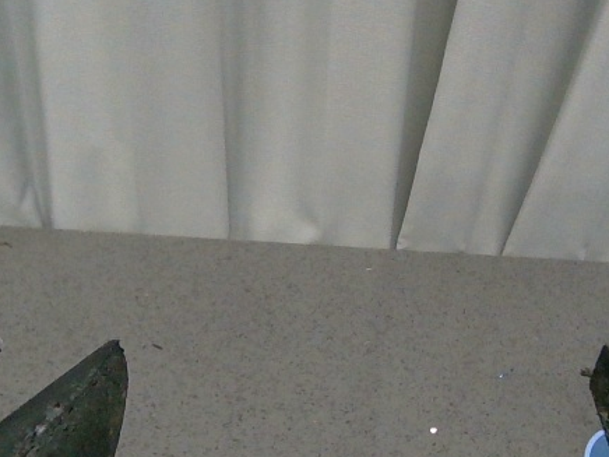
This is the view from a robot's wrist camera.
Q1. How far back from the lens is point <444, 74>? Tell me briefly.
A1. Depth: 535 millimetres.

Q2. From point <187, 139>, how far is point <39, 294>? Answer in a sentence.
A2. They're about 214 millimetres apart.

Q3. quick check: point <226, 412> or point <123, 278> closer to cam? Tell me briefly.
A3. Looks like point <226, 412>.

